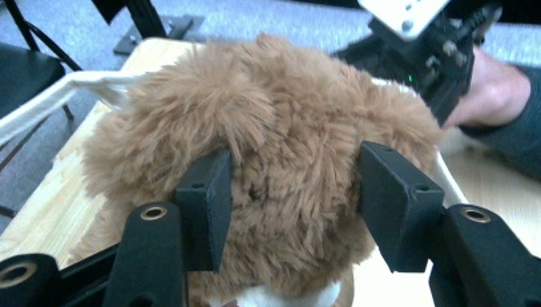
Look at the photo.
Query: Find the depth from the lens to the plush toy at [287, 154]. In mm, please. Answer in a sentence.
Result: The plush toy at [287, 154] has a depth from the camera of 108 millimetres.
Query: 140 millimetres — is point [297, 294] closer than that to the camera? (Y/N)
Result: Y
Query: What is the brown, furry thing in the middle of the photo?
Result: A plush toy
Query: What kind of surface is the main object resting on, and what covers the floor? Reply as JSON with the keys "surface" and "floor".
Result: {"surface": "light wooden tabletop", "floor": "grey carpet"}
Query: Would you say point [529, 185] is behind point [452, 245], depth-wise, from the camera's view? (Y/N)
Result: Y
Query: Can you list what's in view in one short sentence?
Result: A brown furry plush toy on a wooden table, black gripper jaws, a person's arm, a black device, and part of a dark chair on a grey carpet are in view.
